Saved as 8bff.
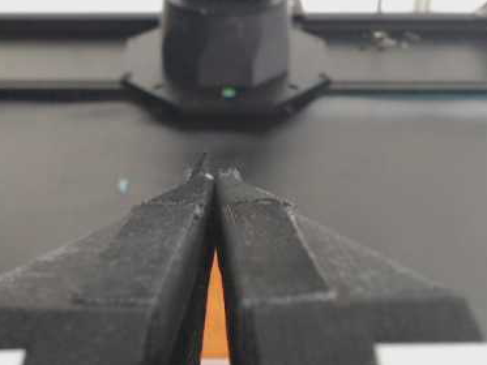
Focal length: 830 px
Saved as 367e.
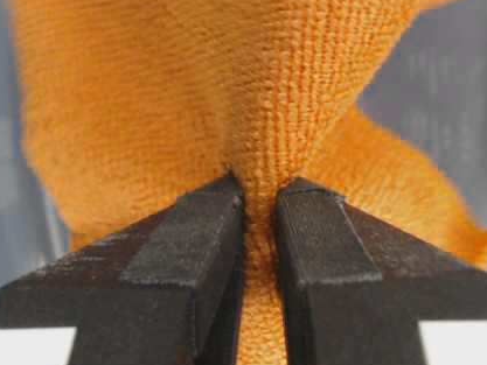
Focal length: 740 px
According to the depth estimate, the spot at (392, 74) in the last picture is 26.8 centimeters from the camera.
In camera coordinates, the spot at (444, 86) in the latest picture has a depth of 26.6 centimeters.
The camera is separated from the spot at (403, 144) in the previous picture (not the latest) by 74.6 centimeters.
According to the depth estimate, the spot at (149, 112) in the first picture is 79.3 centimeters from the camera.
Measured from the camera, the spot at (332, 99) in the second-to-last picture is 82.1 centimeters away.
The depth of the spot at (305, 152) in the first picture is 73.1 centimeters.
